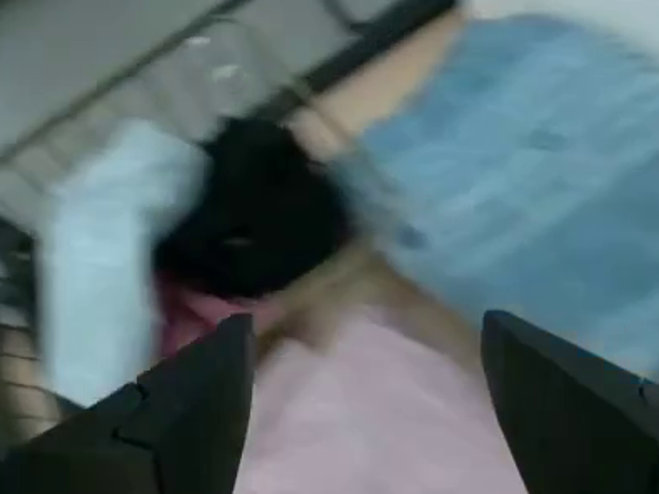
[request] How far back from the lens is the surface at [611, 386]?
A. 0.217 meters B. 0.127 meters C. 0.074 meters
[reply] C
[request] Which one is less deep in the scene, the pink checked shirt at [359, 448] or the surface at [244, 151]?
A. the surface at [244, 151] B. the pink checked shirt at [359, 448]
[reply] B
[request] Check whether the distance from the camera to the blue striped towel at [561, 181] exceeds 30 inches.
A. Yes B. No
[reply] B
